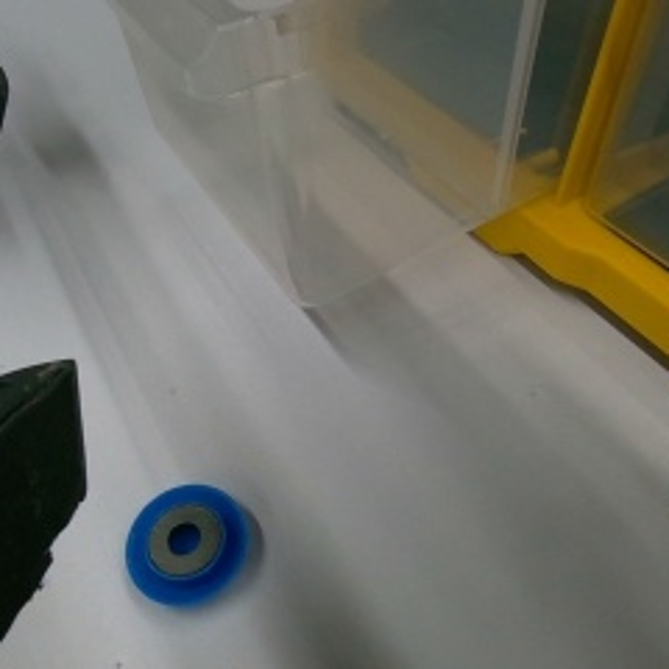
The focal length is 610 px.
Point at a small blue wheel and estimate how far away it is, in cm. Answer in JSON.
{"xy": [188, 539], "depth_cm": 14.6}
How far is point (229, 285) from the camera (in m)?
0.206
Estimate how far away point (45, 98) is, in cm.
29.6
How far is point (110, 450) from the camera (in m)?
0.169
